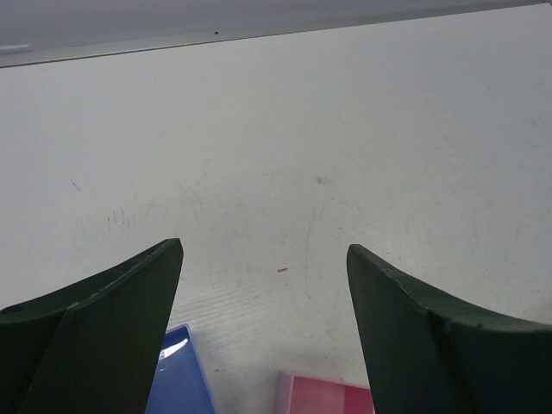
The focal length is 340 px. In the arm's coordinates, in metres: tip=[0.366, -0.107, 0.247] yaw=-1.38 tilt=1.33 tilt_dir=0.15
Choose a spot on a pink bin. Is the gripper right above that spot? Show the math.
Pink bin: at (304, 394)
Spot straight below the gripper: (236, 319)
Error right in the picture ≈ 0.070 m
Error up in the picture ≈ -0.071 m
Picture right, in the arm's axes = (cos(yaw), sin(yaw)) = (cos(-1.38), sin(-1.38)) = (0.190, -0.982)
Picture up, in the arm's axes = (-sin(yaw), cos(yaw)) = (0.982, 0.190)
Move = error right × picture right + error up × picture up = 0.070 × (0.190, -0.982) + (-0.071) × (0.982, 0.190) = (-0.056, -0.082) m
Target = tip + move = (0.366, -0.107) + (-0.056, -0.082) = (0.310, -0.189) m
Distance to move = √((-0.056)² + (-0.082)²) = 0.099 m
Lined up (within 0.02 m)? 0.099 ≥ 0.02, so no
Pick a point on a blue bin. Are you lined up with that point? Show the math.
Blue bin: at (178, 392)
Spot straight below the gripper: (236, 319)
Error right in the picture ≈ -0.052 m
Error up in the picture ≈ -0.069 m
Picture right, in the arm's axes = (cos(yaw), sin(yaw)) = (cos(-1.38), sin(-1.38)) = (0.190, -0.982)
Picture up, in the arm's axes = (-sin(yaw), cos(yaw)) = (0.982, 0.190)
Move = error right × picture right + error up × picture up = -0.052 × (0.190, -0.982) + (-0.069) × (0.982, 0.190) = (-0.078, 0.038) m
Target = tip + move = (0.366, -0.107) + (-0.078, 0.038) = (0.288, -0.069) m
Distance to move = √((-0.078)² + 0.038²) = 0.087 m
Lined up (within 0.02 m)? 0.087 ≥ 0.02, so no
